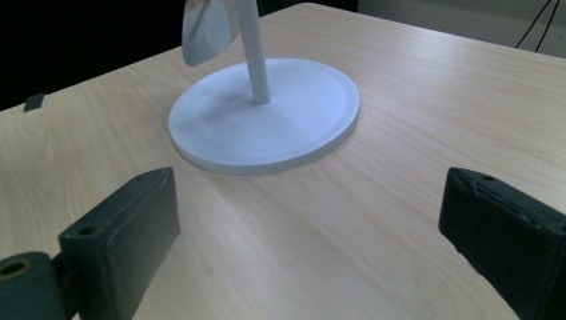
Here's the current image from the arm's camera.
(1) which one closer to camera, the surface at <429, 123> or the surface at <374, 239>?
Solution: surface at <374, 239>
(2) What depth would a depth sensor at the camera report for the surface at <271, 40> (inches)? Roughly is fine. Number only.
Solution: 19
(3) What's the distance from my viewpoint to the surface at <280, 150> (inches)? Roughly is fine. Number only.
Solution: 10
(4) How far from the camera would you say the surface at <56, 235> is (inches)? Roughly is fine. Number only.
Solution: 9
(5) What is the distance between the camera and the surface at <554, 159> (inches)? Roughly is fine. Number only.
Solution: 9
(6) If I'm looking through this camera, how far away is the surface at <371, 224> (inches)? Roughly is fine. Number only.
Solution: 8
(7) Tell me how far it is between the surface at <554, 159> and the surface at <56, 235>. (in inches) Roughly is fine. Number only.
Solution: 16
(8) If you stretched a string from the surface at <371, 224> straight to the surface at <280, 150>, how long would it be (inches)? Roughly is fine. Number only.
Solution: 4
